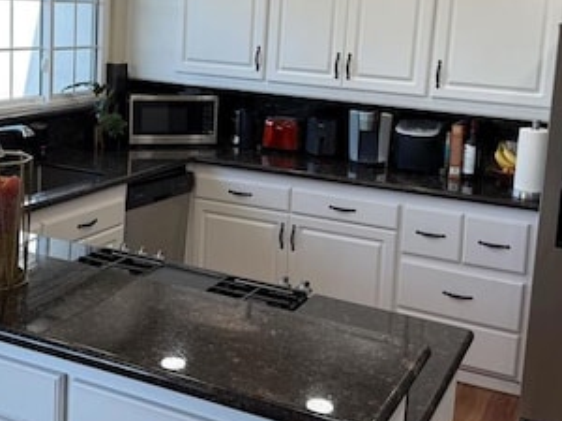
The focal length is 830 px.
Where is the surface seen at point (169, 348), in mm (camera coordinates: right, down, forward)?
(-211, 258, 1584)

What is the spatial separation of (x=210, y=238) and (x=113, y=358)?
103 inches

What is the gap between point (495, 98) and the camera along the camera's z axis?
377 centimetres

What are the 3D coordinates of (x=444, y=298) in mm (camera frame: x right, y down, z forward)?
(724, 383, 3795)

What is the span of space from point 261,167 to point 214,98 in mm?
595

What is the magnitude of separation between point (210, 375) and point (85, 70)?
125 inches

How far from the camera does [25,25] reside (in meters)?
3.82

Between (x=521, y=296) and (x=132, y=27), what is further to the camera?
(x=132, y=27)

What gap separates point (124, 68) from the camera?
4.48m

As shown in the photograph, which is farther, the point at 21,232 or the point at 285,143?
the point at 285,143

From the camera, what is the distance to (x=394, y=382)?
5.03 feet

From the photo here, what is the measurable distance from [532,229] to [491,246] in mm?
189

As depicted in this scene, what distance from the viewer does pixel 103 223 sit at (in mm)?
3502

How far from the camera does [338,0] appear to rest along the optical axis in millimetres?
3962

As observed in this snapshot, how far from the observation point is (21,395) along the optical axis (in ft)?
5.46

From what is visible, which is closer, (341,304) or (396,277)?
(341,304)

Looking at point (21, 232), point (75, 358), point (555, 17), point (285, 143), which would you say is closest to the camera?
point (75, 358)

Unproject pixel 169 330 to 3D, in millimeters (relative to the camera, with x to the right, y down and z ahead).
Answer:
(-224, 236, 1675)

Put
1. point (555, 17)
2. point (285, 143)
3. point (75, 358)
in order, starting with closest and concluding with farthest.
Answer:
1. point (75, 358)
2. point (555, 17)
3. point (285, 143)

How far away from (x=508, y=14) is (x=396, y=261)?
47.9 inches

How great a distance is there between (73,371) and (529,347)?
2288 mm

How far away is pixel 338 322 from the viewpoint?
1904 mm

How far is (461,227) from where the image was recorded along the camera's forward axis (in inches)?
145
